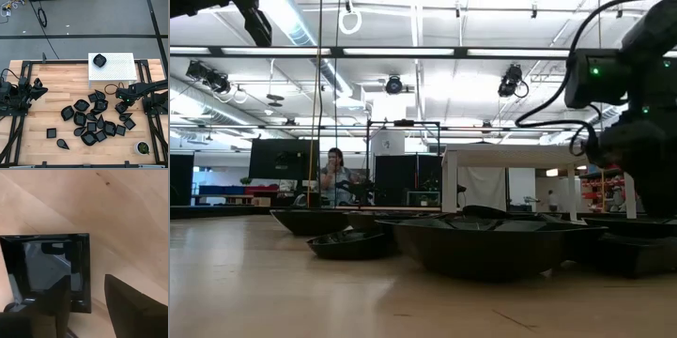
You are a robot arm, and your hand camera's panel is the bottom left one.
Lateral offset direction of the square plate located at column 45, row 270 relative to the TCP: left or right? left
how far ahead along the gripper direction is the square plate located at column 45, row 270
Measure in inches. 0.6 inches
